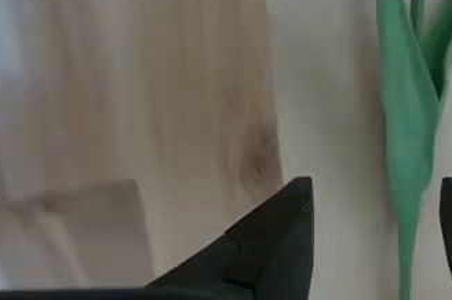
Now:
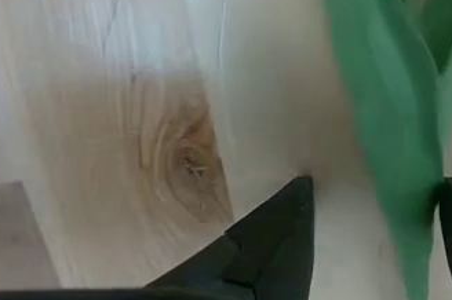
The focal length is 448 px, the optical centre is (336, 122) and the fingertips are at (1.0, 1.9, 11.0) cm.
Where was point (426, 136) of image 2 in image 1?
[426, 148]
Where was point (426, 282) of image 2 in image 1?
[413, 241]
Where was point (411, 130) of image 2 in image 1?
[418, 142]
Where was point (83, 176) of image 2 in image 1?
[182, 176]
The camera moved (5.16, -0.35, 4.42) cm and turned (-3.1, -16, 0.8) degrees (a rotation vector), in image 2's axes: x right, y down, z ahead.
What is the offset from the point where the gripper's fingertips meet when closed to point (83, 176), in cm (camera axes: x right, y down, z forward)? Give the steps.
Same point in image 1: (182, 176)
Lens distortion: small
Without the rotation = (182, 176) rotated by (3.1, 16, -0.8) degrees = (314, 150)
Parallax in x = 314 - 83 = 231 px
Pixels from centre = 314 - 336 = -22 px
Depth = (focal length · move right - pixels from centre · move ahead) / parallax = (448 · 5.16 - (-22) · 4.42) / 231 = (2311.68 - (-97.24)) / 231 = 2408.92 / 231 = 10.4 cm
Right of the camera = (x - centre x) · depth / focal length = (83 - 336) · 10.4 / 448 = -5.9 cm
Down from the camera = (y - centre y) · depth / focal length = (176 - 122) · 10.4 / 448 = 1.3 cm
Offset = (right, down, depth) - fingertips = (-5.9, 1.3, 10.4) - (1.0, 1.9, 11.0) = (-6.9, -0.6, -0.6) cm
Would the fingertips close on that exact spot? no
